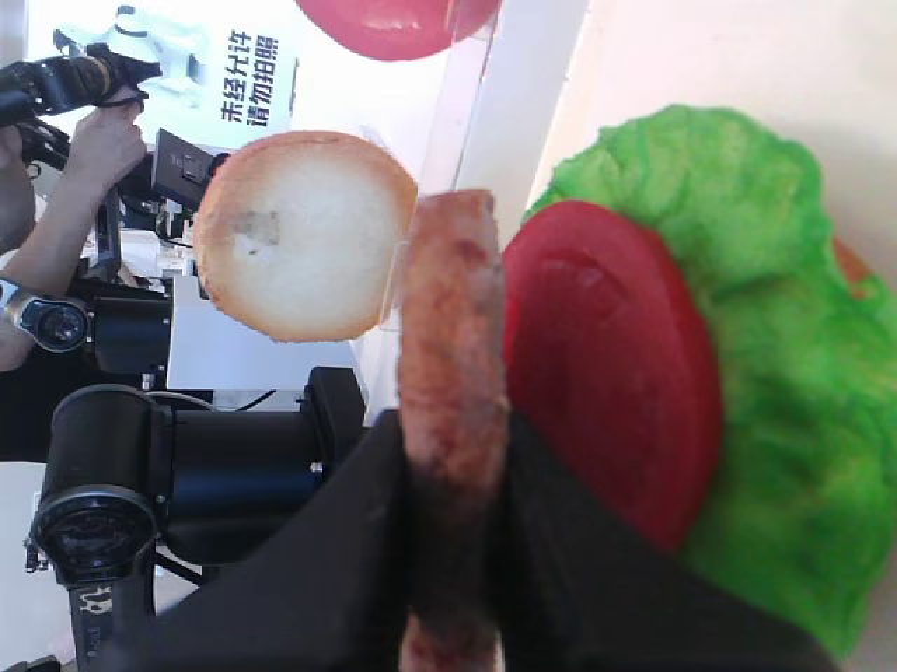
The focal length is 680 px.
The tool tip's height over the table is 6.5 cm.
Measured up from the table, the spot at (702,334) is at 2.4 cm.
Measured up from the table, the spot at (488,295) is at 6.8 cm.
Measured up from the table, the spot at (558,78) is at 0.0 cm.
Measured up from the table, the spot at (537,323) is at 3.1 cm.
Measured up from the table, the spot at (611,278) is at 2.9 cm.
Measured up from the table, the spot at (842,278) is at 2.1 cm.
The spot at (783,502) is 2.1 cm above the table.
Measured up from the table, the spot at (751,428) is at 2.2 cm.
